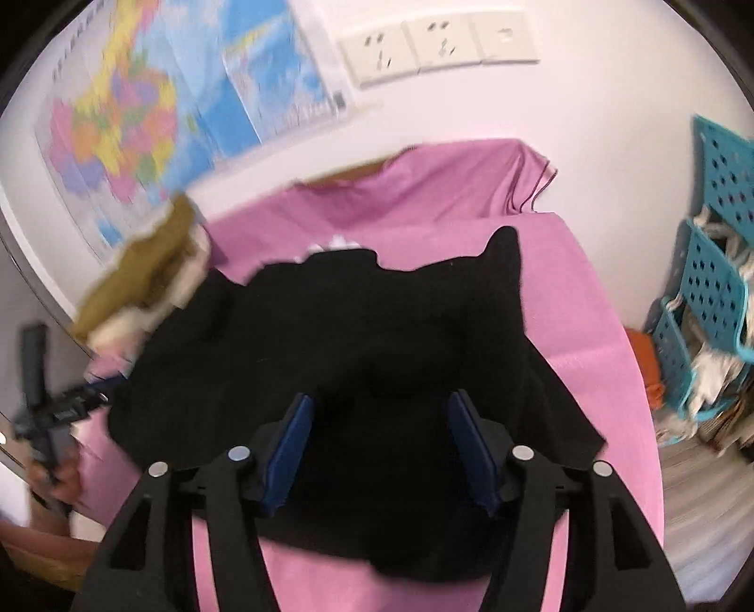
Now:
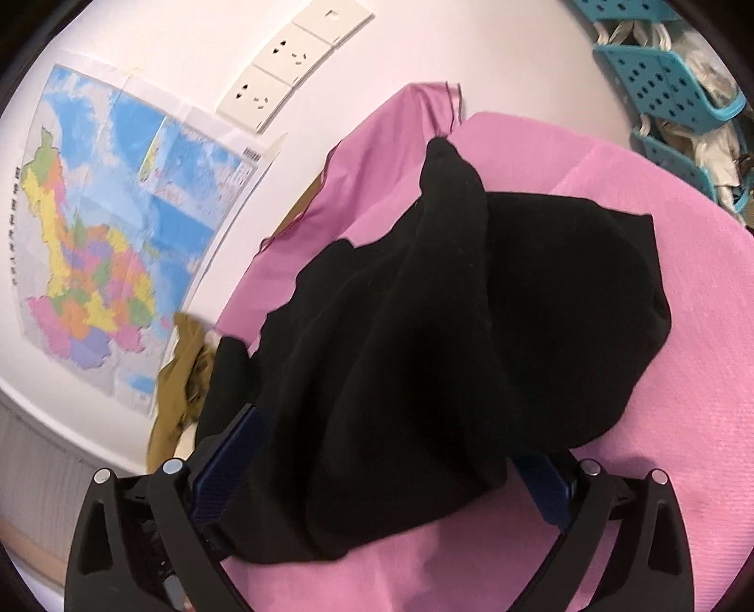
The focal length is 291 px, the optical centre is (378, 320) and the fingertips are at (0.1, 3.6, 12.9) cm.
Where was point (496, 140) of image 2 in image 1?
[551, 262]
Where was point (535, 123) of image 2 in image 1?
[591, 272]
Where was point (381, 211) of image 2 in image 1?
[416, 240]
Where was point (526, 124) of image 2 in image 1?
[583, 270]
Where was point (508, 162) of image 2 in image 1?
[546, 290]
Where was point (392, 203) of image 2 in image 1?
[430, 240]
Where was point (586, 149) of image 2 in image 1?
[611, 339]
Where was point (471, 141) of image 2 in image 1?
[533, 243]
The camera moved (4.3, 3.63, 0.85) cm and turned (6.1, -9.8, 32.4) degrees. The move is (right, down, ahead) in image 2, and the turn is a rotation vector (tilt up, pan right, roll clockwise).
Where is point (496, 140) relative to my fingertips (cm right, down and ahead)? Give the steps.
Same point in image 1: (551, 262)
Lens distortion: too large to triangulate
Estimated depth ≈ 20.1 cm
Right of the camera ≈ 10.3 cm
Down from the camera ≈ -15.7 cm
Offset = (right, down, depth) − fingertips = (10.3, -15.7, 20.1) − (0.1, 3.6, 12.9) = (10.2, -19.3, 7.2) cm
Between the fingers? no
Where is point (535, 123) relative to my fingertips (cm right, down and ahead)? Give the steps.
Same point in image 1: (591, 272)
Lens distortion: too large to triangulate
Estimated depth ≈ 17.7 cm
Right of the camera ≈ 13.4 cm
Down from the camera ≈ -16.9 cm
Offset = (right, down, depth) − fingertips = (13.4, -16.9, 17.7) − (0.1, 3.6, 12.9) = (13.3, -20.5, 4.8) cm
Between the fingers? no
